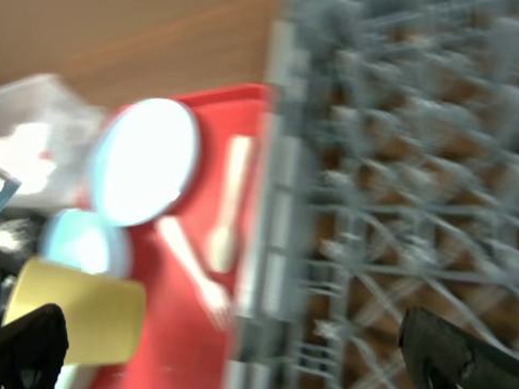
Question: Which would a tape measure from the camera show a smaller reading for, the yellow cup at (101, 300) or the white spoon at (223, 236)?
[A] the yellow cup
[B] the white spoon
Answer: A

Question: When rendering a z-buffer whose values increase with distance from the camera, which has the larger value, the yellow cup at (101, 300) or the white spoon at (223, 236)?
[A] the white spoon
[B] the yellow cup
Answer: A

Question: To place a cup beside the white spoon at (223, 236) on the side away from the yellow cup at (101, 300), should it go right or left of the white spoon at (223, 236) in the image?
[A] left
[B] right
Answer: B

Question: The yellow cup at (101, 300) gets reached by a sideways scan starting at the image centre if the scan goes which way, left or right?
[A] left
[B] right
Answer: A

